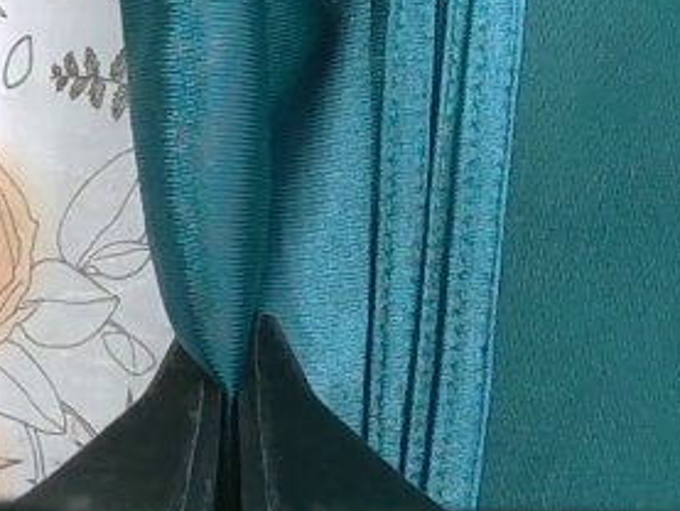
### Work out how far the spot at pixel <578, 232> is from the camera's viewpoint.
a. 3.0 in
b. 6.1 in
b

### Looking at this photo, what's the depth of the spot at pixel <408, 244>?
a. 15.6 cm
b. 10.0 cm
a

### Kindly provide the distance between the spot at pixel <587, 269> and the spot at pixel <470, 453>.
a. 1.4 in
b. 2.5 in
a

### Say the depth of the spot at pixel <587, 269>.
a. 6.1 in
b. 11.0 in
a

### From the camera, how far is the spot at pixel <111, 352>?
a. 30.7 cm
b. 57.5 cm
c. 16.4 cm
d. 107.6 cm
c

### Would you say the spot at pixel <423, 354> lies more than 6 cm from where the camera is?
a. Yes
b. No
a

